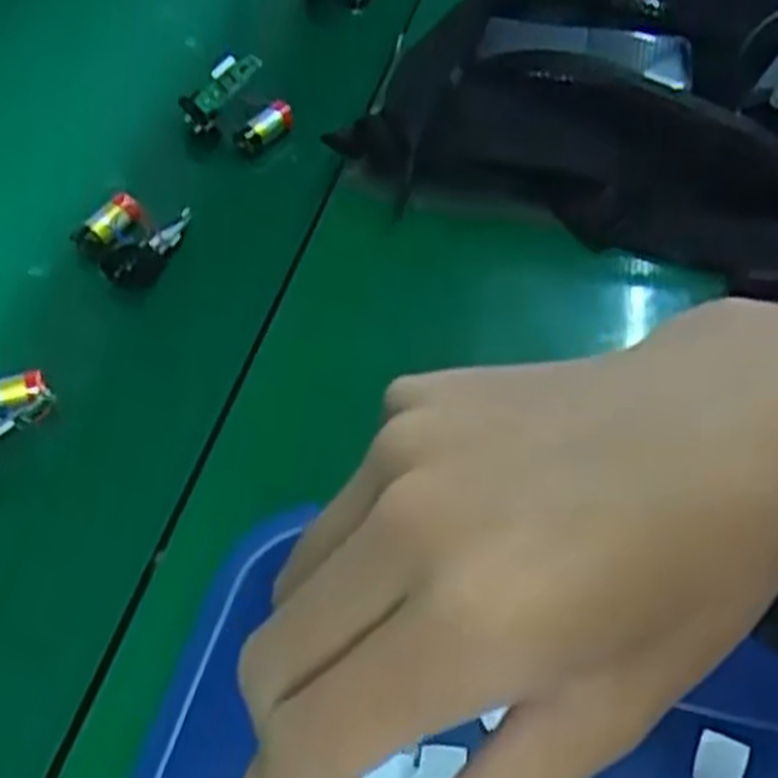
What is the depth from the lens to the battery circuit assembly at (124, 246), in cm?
45.0
